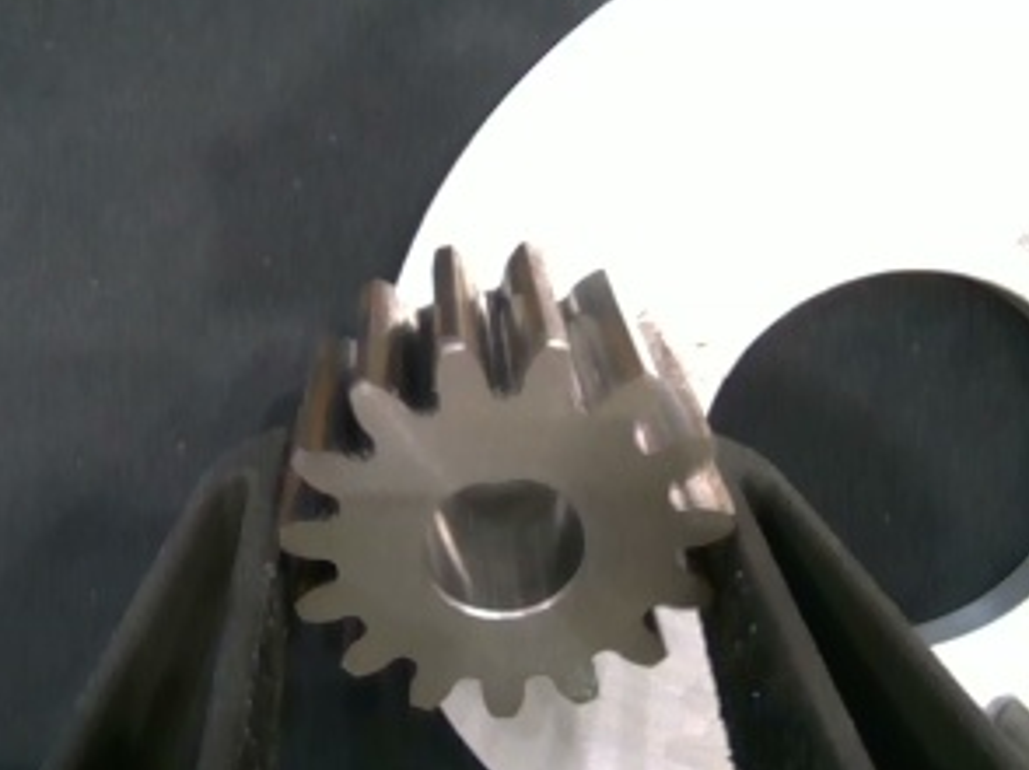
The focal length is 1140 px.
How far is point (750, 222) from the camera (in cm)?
14.0
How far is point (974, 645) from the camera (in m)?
0.15
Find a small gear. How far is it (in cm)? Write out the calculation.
Position in the image: (477, 582)
Edges: (420, 706), (592, 277)
Apparent size = sqrt((592 - 420)**2 + (706 - 277)**2) = 462 px
Real size ~ 4.8 cm
Distance from the camera = focal length * real size / apparent size = 1140 * 4.8 / 462 = 11.8 cm
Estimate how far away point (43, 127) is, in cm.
15.2
